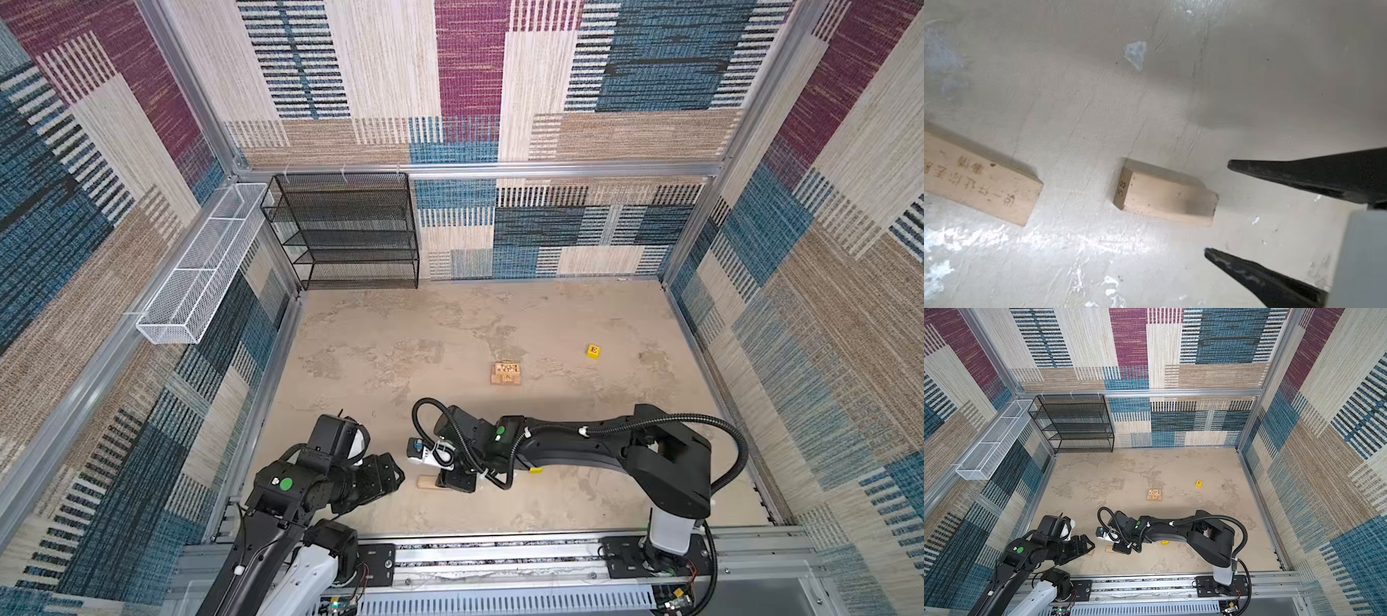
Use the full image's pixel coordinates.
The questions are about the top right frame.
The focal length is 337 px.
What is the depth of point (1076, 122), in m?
0.203
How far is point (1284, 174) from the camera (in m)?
0.172
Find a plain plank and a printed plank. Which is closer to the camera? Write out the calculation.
Plain plank: at (1164, 194), depth ≈ 22.2 cm
Printed plank: at (957, 172), depth ≈ 16.5 cm
Depths: 16.5 < 22.2
Answer: printed plank
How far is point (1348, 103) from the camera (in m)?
0.320
